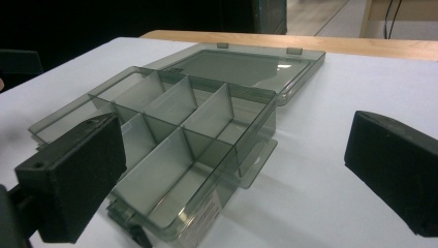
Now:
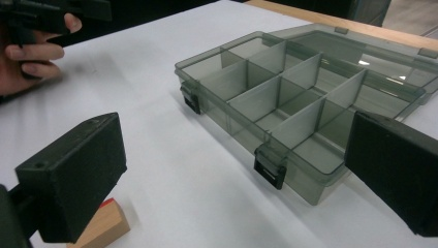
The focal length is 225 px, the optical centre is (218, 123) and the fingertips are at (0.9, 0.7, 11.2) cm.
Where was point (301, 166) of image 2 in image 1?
[145, 224]
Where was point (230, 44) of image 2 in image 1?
[100, 88]
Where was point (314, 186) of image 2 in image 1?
[164, 244]
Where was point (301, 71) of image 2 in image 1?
[171, 99]
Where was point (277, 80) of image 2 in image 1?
[141, 117]
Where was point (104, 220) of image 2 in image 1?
out of view
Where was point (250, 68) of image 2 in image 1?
[119, 110]
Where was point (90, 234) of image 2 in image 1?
out of view
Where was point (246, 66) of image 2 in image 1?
[114, 109]
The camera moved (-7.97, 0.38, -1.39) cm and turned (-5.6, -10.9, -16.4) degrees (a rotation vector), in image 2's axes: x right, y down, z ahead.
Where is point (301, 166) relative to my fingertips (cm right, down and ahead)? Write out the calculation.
In image 1: (145, 224)
Lens distortion: small
With the camera's turn undone = (145, 224) rotated by (5.6, 10.9, 16.4) degrees = (171, 178)
Shift in x = 171 - 301 = -130 px
Pixels from centre = 171 - 218 = -47 px
Depth = (focal length × move right - pixels from centre × move ahead) / shift = (225 × (-7.97) - (-47) × (-1.39)) / (-130) = (-1793.25 - 65.33) / (-130) = -1858.58 / (-130) = 14.3 cm
Right of the camera = (x - centre x) × depth / focal length = (301 - 218) × 14.3 / 225 = 5.3 cm
Down from the camera = (y - centre y) × depth / focal length = (166 - 123) × 14.3 / 225 = 2.7 cm
Offset = (right, down, depth) - fingertips = (5.3, 2.7, 14.3) - (0.9, 0.7, 11.2) = (4.4, 2.0, 3.1) cm
Between the fingers? no
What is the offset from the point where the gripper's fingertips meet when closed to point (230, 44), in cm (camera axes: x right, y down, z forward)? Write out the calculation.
In image 1: (100, 88)
Lens distortion: small
With the camera's turn undone = (100, 88) rotated by (5.6, 10.9, 16.4) degrees = (164, 44)
Shift in x = 164 - 230 = -66 px
Pixels from centre = 164 - 218 = -54 px
Depth = (focal length × move right - pixels from centre × move ahead) / shift = (225 × (-7.97) - (-54) × (-1.39)) / (-66) = (-1793.25 - 75.06) / (-66) = -1868.31 / (-66) = 28.3 cm
Right of the camera = (x - centre x) × depth / focal length = (230 - 218) × 28.3 / 225 = 1.5 cm
Down from the camera = (y - centre y) × depth / focal length = (44 - 123) × 28.3 / 225 = -9.9 cm
Offset = (right, down, depth) - fingertips = (1.5, -9.9, 28.3) - (0.9, 0.7, 11.2) = (0.6, -10.6, 17.1) cm
Between the fingers? no
